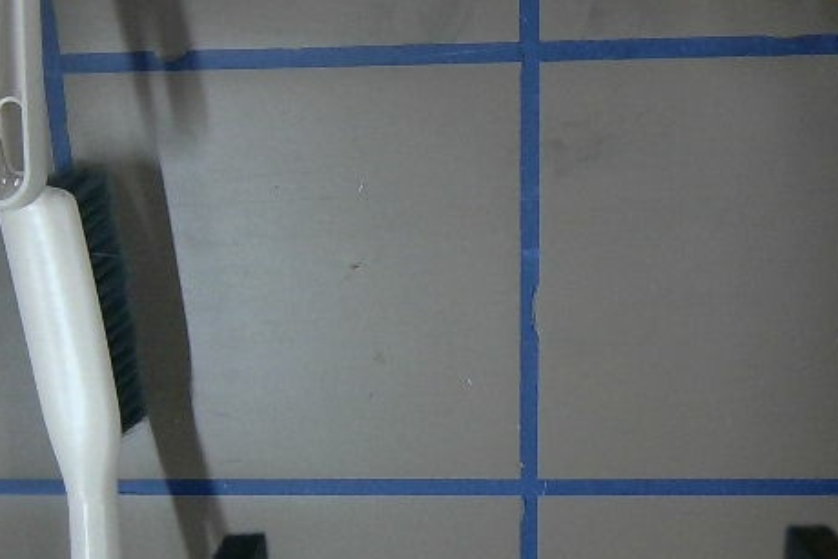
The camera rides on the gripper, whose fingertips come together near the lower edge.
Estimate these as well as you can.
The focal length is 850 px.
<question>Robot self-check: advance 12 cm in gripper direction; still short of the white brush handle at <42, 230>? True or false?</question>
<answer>True</answer>
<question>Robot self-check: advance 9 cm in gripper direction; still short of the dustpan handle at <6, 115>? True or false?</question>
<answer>True</answer>
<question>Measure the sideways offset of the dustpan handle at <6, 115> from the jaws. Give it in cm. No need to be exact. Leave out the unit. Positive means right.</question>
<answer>-21</answer>
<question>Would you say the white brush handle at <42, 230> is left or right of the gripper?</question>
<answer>left</answer>
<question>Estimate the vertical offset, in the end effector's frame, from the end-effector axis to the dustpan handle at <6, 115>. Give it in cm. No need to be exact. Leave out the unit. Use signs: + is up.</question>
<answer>9</answer>
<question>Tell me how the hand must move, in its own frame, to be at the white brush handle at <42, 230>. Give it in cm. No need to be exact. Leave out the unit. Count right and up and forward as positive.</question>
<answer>[-21, 4, 23]</answer>
